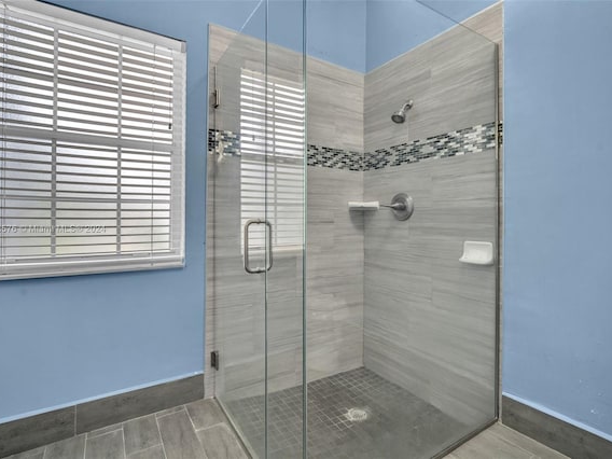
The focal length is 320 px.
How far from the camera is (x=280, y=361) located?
1170 millimetres

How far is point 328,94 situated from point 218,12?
78 centimetres

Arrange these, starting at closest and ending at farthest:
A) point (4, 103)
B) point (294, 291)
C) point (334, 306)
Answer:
point (294, 291) → point (4, 103) → point (334, 306)

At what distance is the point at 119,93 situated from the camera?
5.30 feet

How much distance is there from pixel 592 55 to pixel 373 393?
182 centimetres

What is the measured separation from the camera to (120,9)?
1.61 metres

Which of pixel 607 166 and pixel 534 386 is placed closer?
pixel 607 166

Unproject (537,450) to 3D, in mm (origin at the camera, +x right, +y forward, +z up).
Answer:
(1011, 1369, -968)

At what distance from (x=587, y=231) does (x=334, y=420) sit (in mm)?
1384

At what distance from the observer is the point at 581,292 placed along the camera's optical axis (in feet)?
4.29

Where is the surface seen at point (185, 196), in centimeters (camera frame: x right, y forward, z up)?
(-67, 178, 18)

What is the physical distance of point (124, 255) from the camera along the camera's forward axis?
1.64 meters

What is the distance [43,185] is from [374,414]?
1.88 m

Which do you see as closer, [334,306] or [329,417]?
[329,417]

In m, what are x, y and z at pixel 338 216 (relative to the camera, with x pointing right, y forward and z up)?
(0.22, 2.07, 0.09)

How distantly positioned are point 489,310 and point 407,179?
802 mm

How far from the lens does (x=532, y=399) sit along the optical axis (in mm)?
1456

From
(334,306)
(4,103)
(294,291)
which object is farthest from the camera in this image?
(334,306)

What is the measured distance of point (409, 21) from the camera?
1906 mm

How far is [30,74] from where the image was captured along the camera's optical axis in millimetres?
1441

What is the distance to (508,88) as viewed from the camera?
1.53 meters

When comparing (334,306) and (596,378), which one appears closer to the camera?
(596,378)

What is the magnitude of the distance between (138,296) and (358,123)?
167cm
